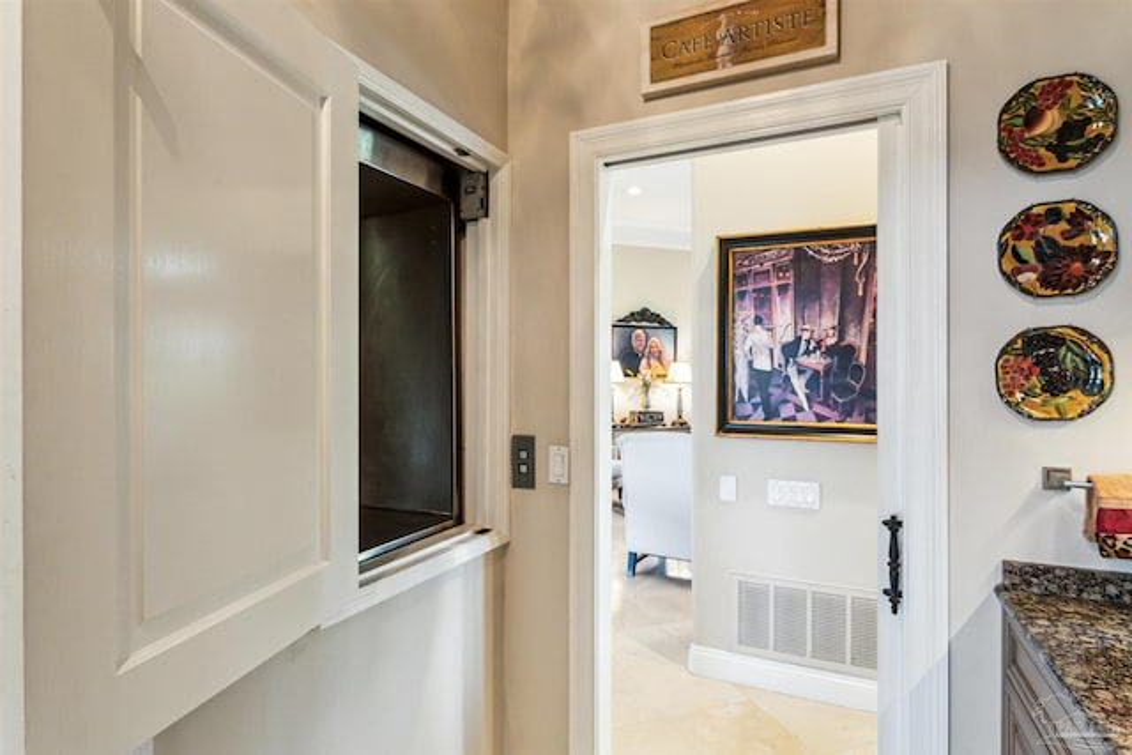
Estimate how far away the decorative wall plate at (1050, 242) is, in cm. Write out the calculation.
Endpoints: (996, 248), (1118, 248)
Real size ≈ 26.8 cm
Apparent size = 1118 - 996 = 122 px
Focal length ≈ 600 px
Distance = focal length * real size / apparent size = 600 * 26.8 / 122 = 131.8 cm
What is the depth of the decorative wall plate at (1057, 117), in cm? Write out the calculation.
Endpoints: (996, 123), (1118, 123)
Real size ≈ 26.9 cm
Apparent size = 1118 - 996 = 122 px
Distance = focal length * real size / apparent size = 600 * 26.9 / 122 = 132.3 cm
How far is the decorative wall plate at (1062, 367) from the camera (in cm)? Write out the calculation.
Endpoints: (994, 372), (1114, 372)
Real size ≈ 26.3 cm
Apparent size = 1114 - 994 = 120 px
Distance = focal length * real size / apparent size = 600 * 26.3 / 120 = 131.5 cm
